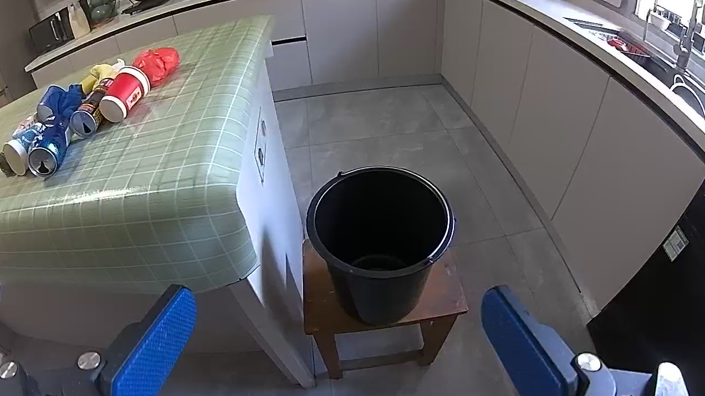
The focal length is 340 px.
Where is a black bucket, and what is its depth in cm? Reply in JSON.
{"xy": [379, 240], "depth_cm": 72.0}
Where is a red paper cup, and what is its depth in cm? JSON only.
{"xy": [126, 94], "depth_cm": 45.6}
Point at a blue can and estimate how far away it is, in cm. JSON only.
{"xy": [50, 147], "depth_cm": 36.2}
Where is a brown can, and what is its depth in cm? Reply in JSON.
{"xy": [89, 117], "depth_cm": 43.0}
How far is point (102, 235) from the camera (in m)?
0.34
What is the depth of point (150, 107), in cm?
49.0
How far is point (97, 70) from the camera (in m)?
0.52
